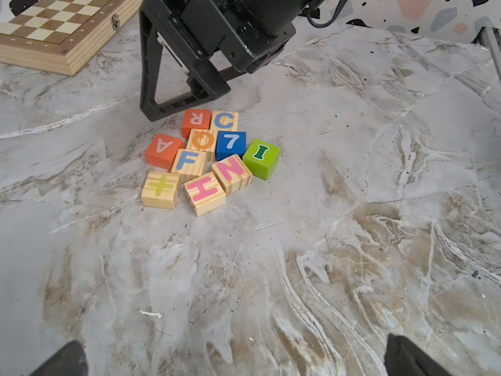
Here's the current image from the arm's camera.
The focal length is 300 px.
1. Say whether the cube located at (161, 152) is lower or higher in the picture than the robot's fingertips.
Higher
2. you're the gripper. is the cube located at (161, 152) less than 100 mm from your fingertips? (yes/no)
No
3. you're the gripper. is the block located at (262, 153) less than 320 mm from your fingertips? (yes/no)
Yes
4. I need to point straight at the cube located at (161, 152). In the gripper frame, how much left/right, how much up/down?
Left by 77 mm and down by 22 mm
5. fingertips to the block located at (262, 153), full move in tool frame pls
Right by 24 mm, down by 21 mm and forward by 214 mm
